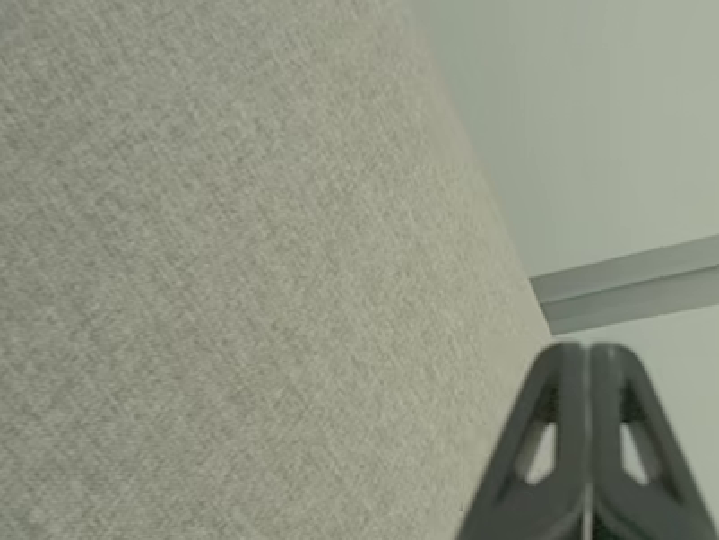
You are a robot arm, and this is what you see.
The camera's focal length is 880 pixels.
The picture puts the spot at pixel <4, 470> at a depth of 172 mm.
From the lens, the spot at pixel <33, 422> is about 180 mm away.
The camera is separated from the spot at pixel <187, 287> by 221 mm.
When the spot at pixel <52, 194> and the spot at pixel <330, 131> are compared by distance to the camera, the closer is the spot at pixel <52, 194>.
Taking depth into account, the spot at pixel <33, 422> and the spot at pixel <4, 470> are 11 mm apart.
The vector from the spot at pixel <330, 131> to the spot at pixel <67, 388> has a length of 138 mm.
